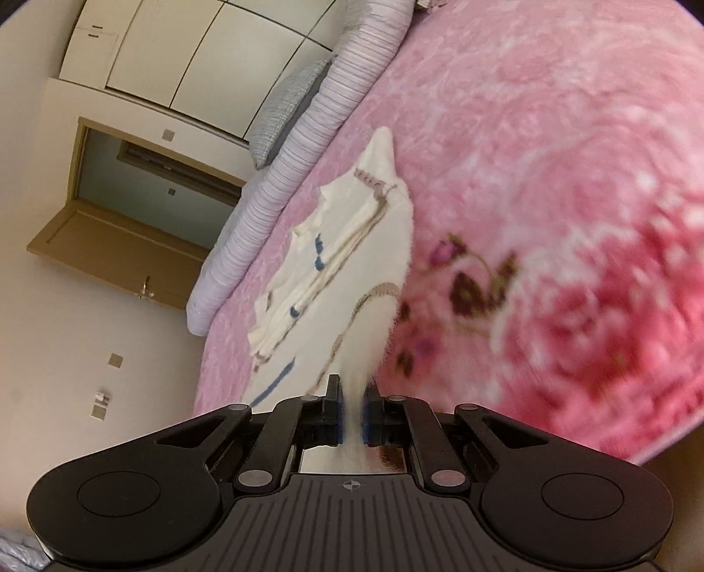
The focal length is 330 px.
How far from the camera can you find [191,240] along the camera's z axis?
3.67m

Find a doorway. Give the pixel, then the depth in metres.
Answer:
(145,198), 3.190 metres

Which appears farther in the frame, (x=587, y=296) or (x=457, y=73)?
(x=457, y=73)

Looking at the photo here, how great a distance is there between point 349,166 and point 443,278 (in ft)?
1.43

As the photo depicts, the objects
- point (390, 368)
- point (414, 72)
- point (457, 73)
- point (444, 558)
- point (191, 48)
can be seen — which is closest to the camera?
point (444, 558)

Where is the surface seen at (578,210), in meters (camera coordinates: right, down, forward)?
(0.154, -0.064, 0.179)

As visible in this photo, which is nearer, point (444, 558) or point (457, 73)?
point (444, 558)

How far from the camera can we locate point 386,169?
42.9 cm

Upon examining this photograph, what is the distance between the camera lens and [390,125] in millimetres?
522

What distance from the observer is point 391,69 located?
2.036 feet

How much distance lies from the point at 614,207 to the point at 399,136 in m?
0.39

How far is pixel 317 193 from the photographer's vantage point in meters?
0.74

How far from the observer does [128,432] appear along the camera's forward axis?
1528 millimetres

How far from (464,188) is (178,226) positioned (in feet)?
13.16

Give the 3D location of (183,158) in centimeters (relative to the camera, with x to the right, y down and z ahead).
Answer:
(-125.7, -109.2, 204.6)

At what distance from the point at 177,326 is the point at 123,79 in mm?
1946

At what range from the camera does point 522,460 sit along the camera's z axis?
2.33 inches

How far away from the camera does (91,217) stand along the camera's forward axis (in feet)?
6.83
